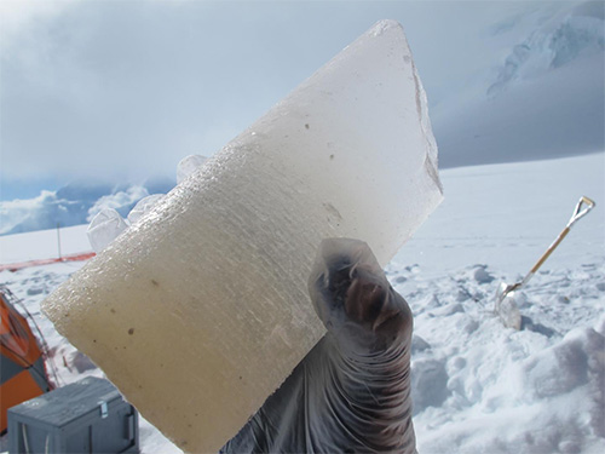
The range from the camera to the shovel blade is 3.5 m.
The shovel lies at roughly 3.7 m from the camera.
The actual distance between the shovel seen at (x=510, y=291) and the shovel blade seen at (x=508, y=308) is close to 0.2 m.
